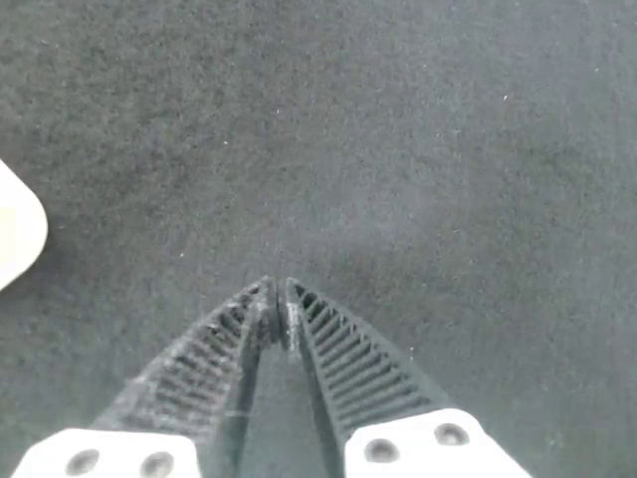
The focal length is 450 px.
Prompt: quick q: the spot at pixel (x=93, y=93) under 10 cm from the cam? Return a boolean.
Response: false

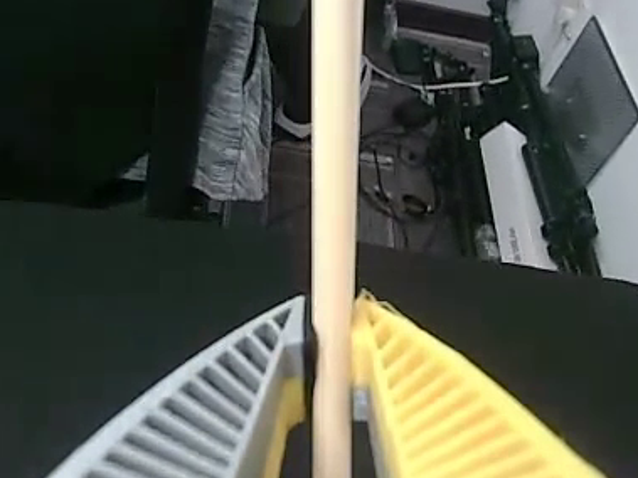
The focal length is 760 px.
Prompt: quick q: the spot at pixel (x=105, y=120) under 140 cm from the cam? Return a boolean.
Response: true

